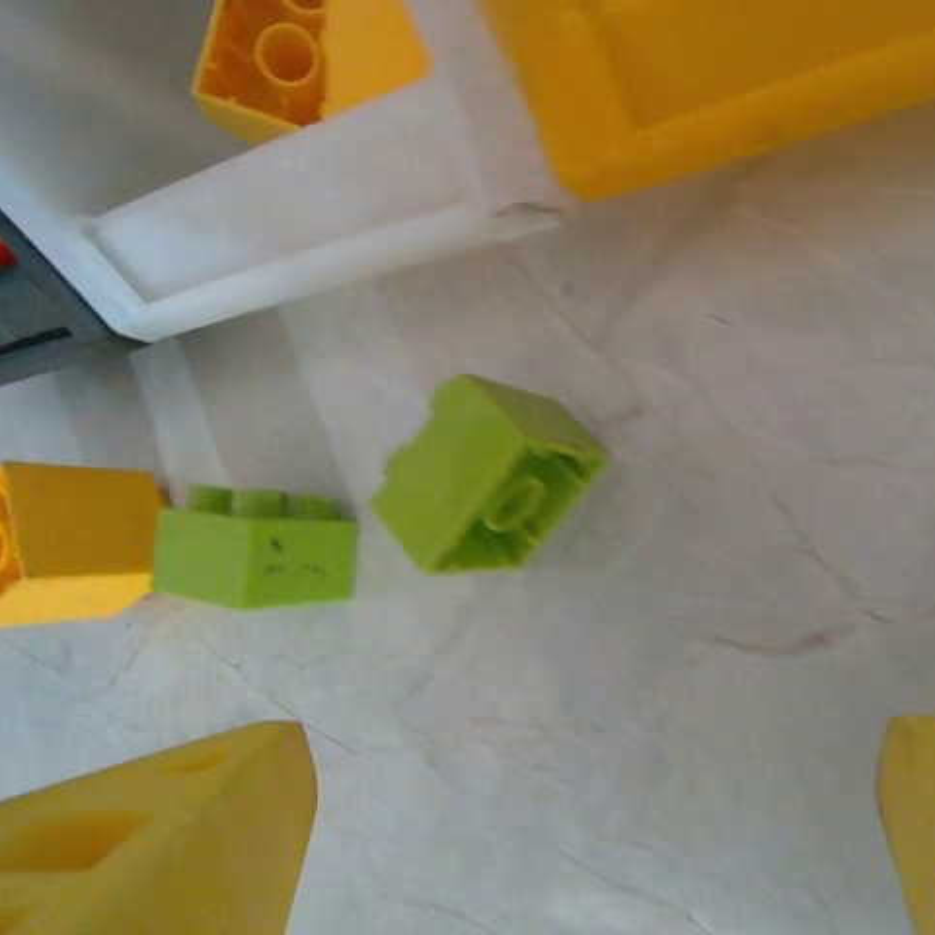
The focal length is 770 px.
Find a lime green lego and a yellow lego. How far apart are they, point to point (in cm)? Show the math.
Lime green lego: at (501, 458), depth: about 12.8 cm
Yellow lego: at (59, 536), depth: about 18.6 cm
Gap in the image plane: about 11.6 cm
Depth gap = 18.6 - 12.8 = 5.8 cm
Straight-line distance = sqrt(gap in the image plane^2 + depth gap^2) = sqrt(11.6^2 + 5.8^2) = 13.0 cm
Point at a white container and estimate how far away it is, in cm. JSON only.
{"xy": [176, 224], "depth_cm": 15.5}
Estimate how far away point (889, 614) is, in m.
0.127
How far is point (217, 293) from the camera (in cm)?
16.2
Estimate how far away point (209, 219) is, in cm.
15.1
